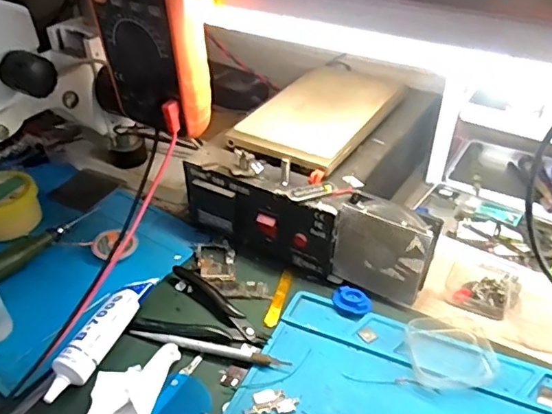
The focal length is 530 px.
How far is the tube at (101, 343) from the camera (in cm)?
44.9
